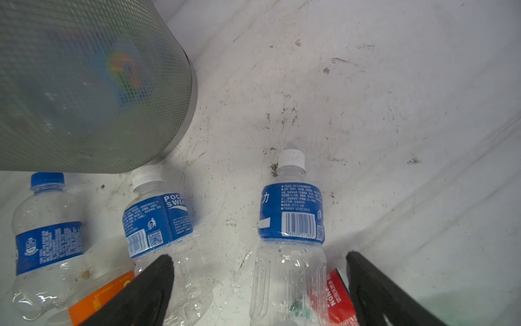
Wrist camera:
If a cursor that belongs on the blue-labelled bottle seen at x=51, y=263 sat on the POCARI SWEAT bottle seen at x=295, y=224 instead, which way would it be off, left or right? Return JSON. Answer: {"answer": "right"}
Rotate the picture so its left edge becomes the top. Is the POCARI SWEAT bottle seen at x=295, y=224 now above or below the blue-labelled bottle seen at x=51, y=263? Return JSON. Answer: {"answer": "below"}
